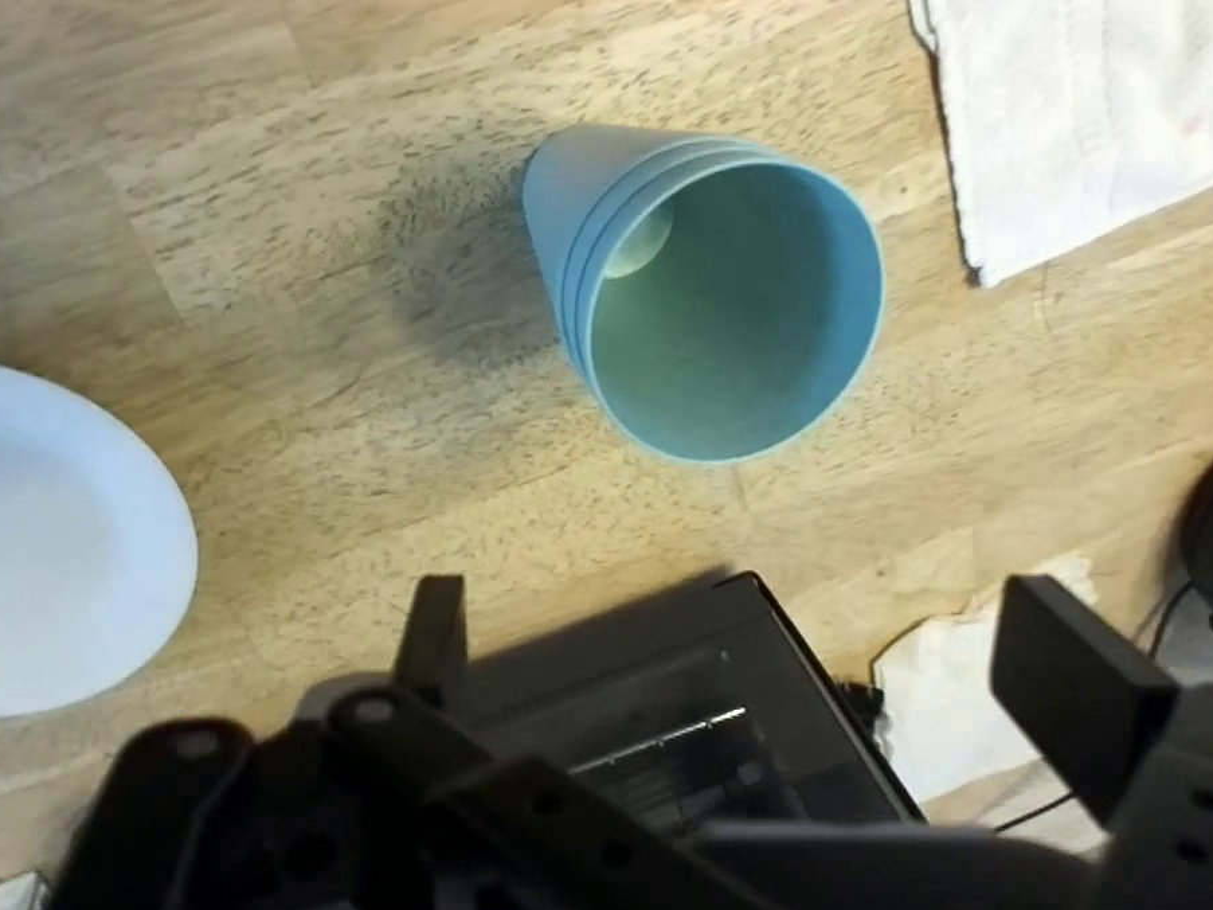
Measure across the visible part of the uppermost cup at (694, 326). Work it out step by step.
Actual span ≈ 9.3 cm
Edges: (682, 460), (712, 135)
Apparent span = sqrt((712 - 682)^2 + (460 - 135)^2) = 326 px
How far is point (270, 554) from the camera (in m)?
0.456
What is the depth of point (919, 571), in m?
0.560
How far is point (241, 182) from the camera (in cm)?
37.5
